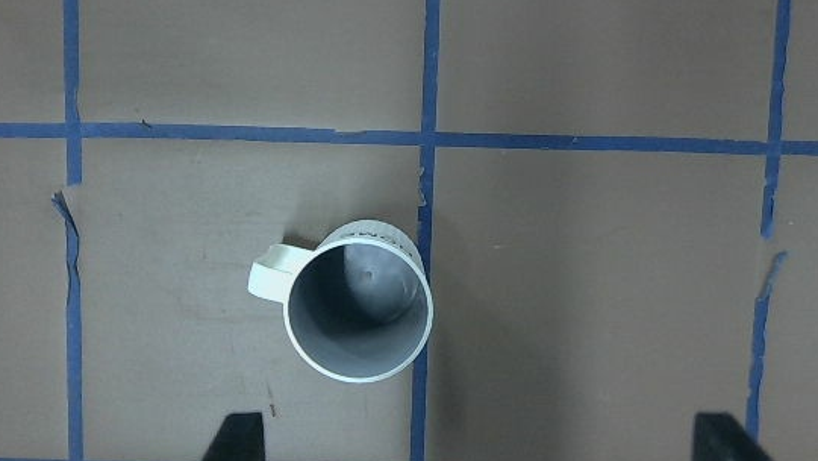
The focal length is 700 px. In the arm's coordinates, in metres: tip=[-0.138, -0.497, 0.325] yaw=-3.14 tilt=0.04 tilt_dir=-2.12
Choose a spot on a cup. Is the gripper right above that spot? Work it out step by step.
Cup: pixel (356, 296)
Where the gripper would land: (428, 226)
Gap right in the picture ≈ -0.050 m
Gap up in the picture ≈ -0.049 m
Picture right, in the arm's axes = (cos(yaw), sin(yaw)) = (cos(-3.14), sin(-3.14)) = (-1.000, -0.002)
Picture up, in the arm's axes = (-sin(yaw), cos(yaw)) = (0.002, -1.000)
Move = gap right * picture right + gap up * picture up = -0.050 * (-1.000, -0.002) + (-0.049) * (0.002, -1.000) = (0.050, 0.049) m
Goal = tip + move = (-0.138, -0.497) + (0.050, 0.049) = (-0.088, -0.448) m
Length of the move = sqrt(0.050^2 + 0.049^2) = 0.070 m
Lined up (within 0.02 m)? 0.070 >= 0.02, so no
